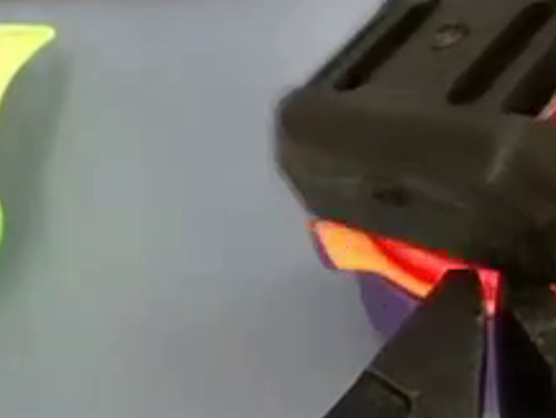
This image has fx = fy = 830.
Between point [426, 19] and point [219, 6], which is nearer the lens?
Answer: Point [426, 19].
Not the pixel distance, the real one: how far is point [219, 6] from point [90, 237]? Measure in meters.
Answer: Approx. 0.125 meters.
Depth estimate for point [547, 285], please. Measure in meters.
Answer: Approx. 0.096 meters.
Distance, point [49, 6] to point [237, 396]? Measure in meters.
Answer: Approx. 0.212 meters.
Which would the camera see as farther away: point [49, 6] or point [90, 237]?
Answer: Point [49, 6].
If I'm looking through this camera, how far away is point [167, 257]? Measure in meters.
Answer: Approx. 0.277 meters.
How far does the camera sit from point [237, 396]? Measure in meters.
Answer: Approx. 0.241 meters.
